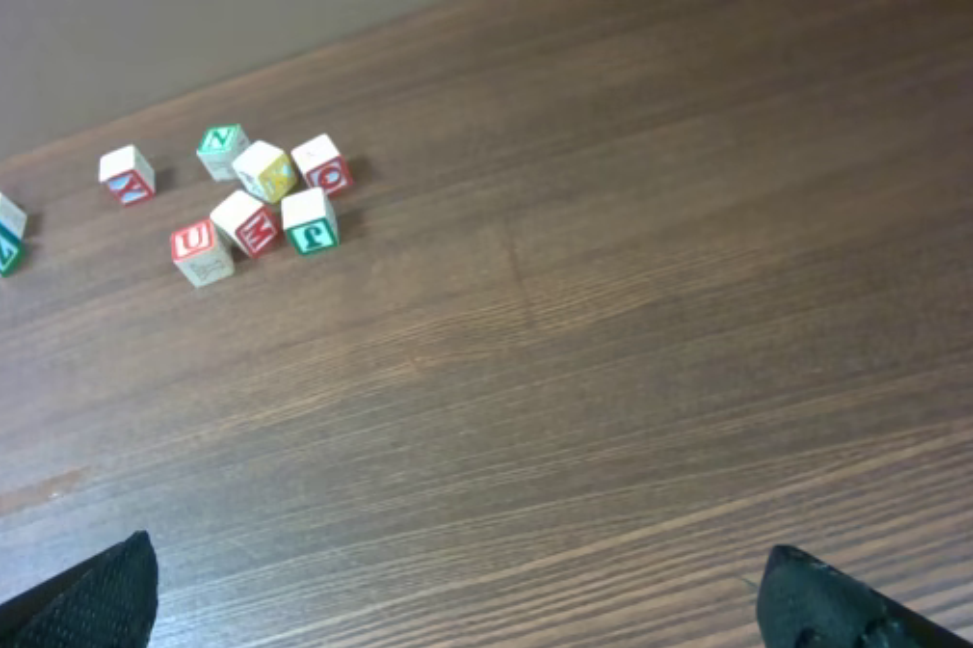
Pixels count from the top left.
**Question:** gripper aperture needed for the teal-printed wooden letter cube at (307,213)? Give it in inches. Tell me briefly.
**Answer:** The estimated width of the teal-printed wooden letter cube at (307,213) is 1.3 in.

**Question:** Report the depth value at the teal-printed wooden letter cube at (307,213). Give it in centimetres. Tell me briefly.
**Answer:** The camera is separated from the teal-printed wooden letter cube at (307,213) by 41.9 cm.

